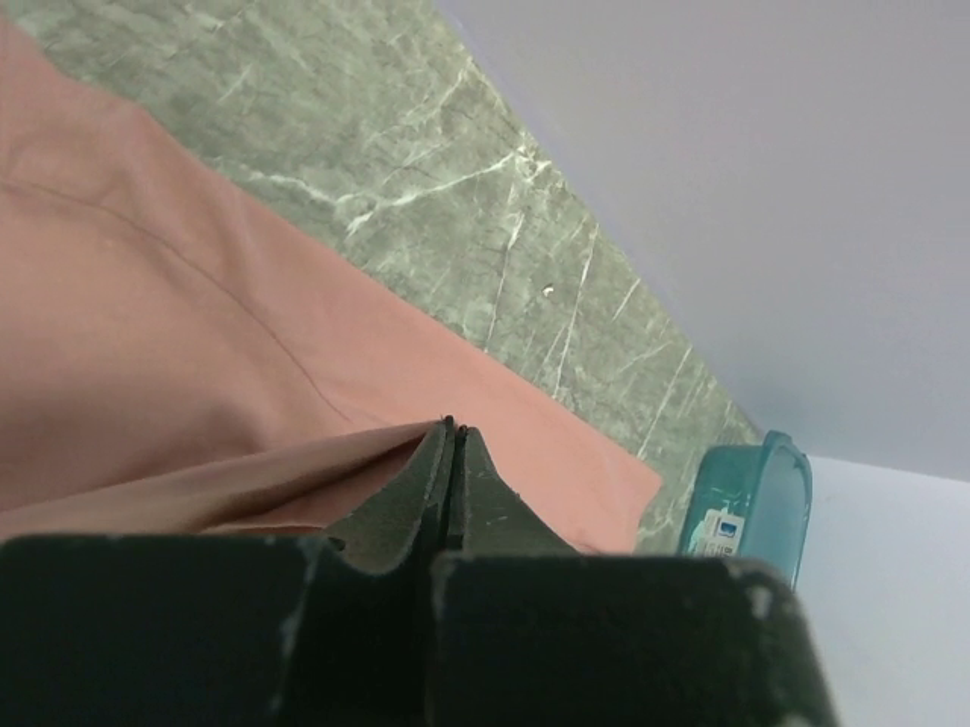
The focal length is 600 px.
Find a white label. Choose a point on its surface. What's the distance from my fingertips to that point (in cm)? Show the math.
Where the fingertips would meet: at (459, 438), depth ≈ 14.9 cm
White label: at (719, 533), depth ≈ 69.2 cm
Ahead = object depth - fingertip depth = 69.2 - 14.9 = 54.3 cm
Right of the fingertips ≈ 28.3 cm
Down from the fingertips ≈ 17.8 cm
Distance = √(ahead² + right² + down²) = √(54.3² + 28.3² + 17.8²) = 63.8 cm
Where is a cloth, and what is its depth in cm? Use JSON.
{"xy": [206, 374], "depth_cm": 28.7}
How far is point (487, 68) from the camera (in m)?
0.417
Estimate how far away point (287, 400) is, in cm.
31.9
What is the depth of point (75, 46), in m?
0.245
